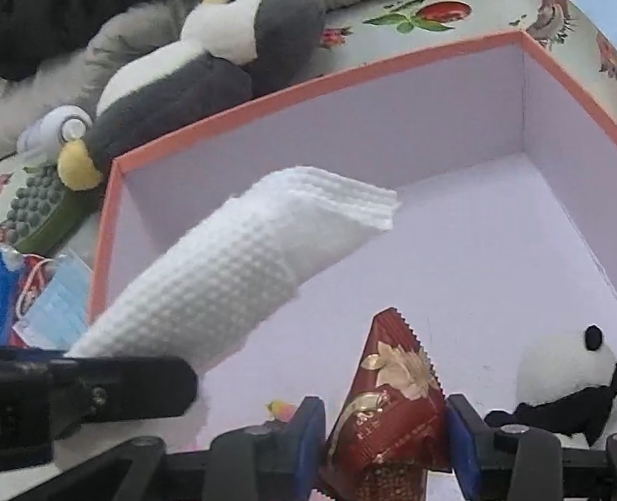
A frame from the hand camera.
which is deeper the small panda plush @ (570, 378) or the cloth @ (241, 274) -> The more distant is the small panda plush.
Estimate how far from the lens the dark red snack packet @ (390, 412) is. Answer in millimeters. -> The camera is 130 mm from the dark red snack packet @ (390, 412).
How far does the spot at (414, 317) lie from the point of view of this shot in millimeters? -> 334 mm or so.
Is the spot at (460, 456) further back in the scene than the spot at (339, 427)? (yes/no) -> no
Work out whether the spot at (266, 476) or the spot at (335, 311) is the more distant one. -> The spot at (335, 311) sits farther back.
